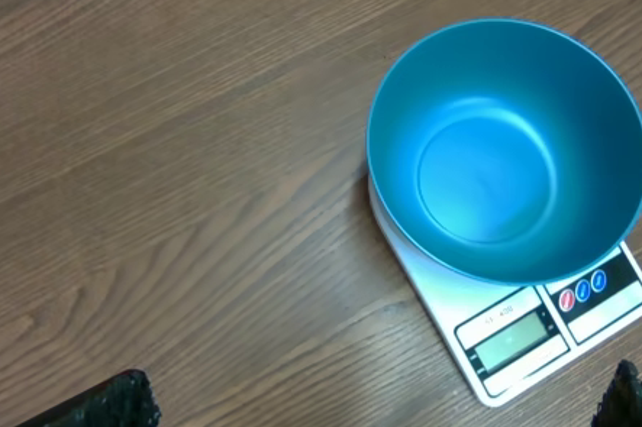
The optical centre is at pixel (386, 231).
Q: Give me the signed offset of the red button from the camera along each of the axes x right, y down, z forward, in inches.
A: (5.1, 2.0, 13.3)
